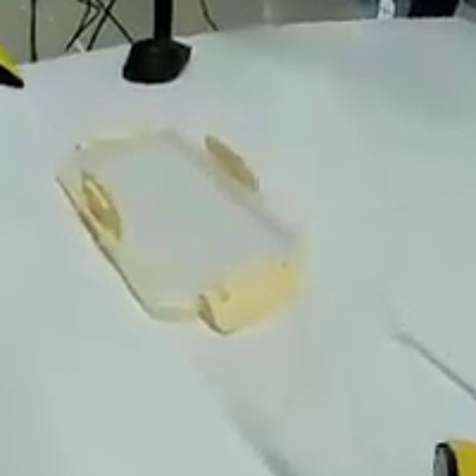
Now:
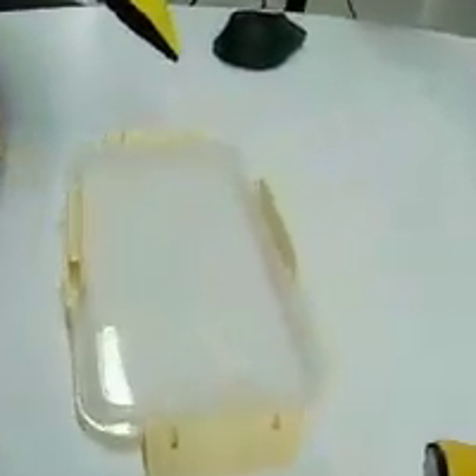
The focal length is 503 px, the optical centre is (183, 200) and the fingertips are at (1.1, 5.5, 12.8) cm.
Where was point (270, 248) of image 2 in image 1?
[228, 181]
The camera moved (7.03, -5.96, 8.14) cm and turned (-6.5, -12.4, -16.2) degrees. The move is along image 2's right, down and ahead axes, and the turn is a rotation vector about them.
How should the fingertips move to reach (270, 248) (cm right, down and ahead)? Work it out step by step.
Same point in image 1: (228, 181)
Lens distortion: small
With the camera's turn undone = (228, 181) rotated by (6.5, 12.4, 16.2) degrees = (353, 152)
Shift in y = 152 − 248 = -96 px
Pixels from centre = 152 − 200 = -48 px
Depth = (focal length × move down − pixels from centre × move ahead) ÷ shift = (503 × (-5.96) − (-48) × 8.14) ÷ (-96) = (-2997.88 − (-390.72)) ÷ (-96) = -2607.16 ÷ (-96) = 27.2 cm
Right of the camera = (x − centre x) × depth ÷ focal length = (270 − 183) × 27.2 ÷ 503 = 4.7 cm
Down from the camera = (y − centre y) × depth ÷ focal length = (248 − 200) × 27.2 ÷ 503 = 2.6 cm
Offset = (right, down, depth) − fingertips = (4.7, 2.6, 27.2) − (1.1, 5.5, 12.8) = (3.6, -2.9, 14.4) cm
Would the fingertips close on that exact spot? no
